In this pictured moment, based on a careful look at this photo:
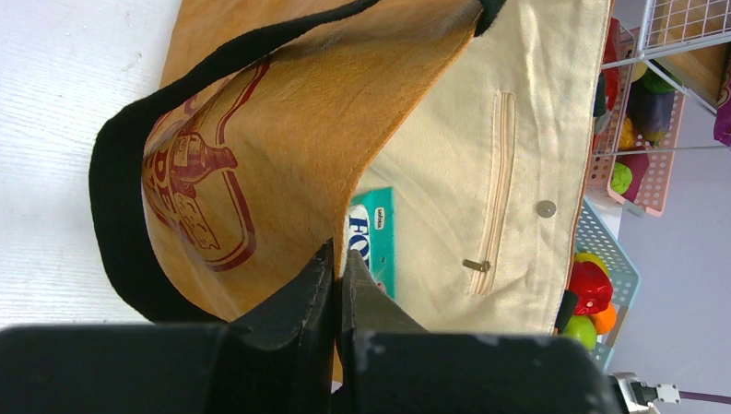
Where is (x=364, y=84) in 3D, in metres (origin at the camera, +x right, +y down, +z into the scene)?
(0.000, -0.047, 0.155)

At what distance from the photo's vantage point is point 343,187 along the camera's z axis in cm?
13.1

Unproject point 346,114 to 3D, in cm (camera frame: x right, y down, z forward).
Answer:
(-0.7, -3.4, 14.8)

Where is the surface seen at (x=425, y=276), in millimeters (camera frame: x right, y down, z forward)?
(52, 61, 350)

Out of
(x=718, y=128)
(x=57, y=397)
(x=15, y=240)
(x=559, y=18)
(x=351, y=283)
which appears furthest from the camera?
(x=718, y=128)

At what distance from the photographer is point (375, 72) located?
6.18 inches

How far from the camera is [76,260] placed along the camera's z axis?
1.119ft

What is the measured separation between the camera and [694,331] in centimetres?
75.4

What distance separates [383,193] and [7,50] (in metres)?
0.33

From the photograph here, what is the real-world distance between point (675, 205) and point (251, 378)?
980 millimetres

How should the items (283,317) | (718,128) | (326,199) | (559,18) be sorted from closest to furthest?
(283,317) → (326,199) → (559,18) → (718,128)

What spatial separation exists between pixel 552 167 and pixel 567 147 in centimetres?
1.8

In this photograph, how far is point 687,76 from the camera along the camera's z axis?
15.54 inches

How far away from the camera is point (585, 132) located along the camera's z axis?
0.29m

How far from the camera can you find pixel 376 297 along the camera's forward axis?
95mm

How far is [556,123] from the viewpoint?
0.958 feet

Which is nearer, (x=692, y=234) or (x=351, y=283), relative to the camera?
(x=351, y=283)

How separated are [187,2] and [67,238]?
0.784 feet

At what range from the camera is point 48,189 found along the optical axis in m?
0.33

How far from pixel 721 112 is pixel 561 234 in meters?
0.27

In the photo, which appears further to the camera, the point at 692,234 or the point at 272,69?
the point at 692,234

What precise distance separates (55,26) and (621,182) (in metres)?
0.82

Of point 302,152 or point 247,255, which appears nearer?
point 302,152
